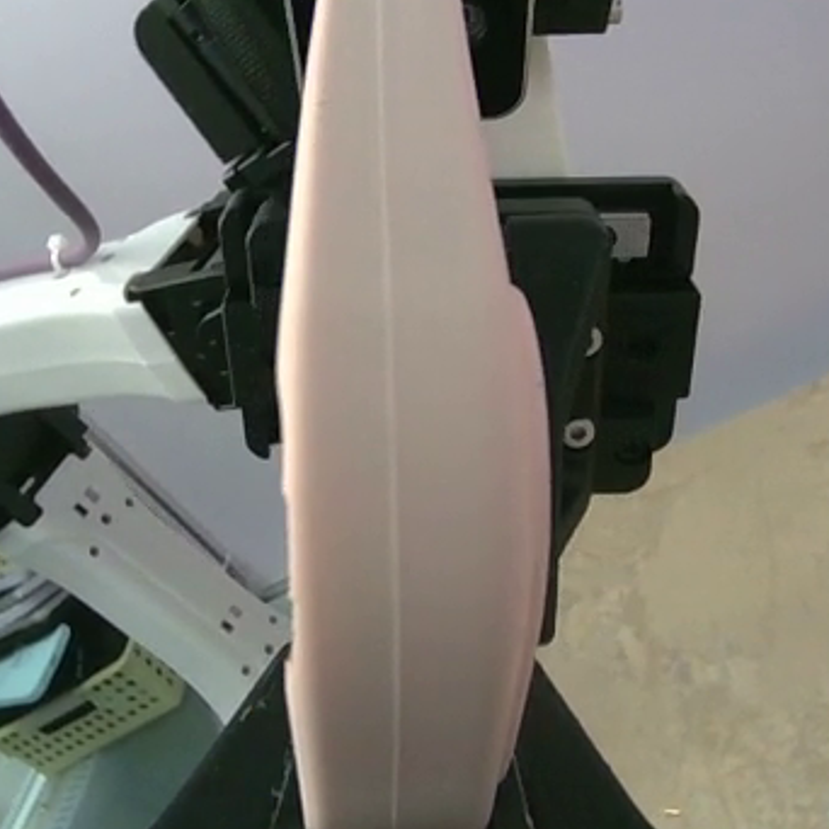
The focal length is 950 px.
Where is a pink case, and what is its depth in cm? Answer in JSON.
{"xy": [408, 364], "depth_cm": 5.1}
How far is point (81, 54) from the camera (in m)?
0.69
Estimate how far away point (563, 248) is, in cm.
17.5
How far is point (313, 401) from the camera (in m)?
0.05
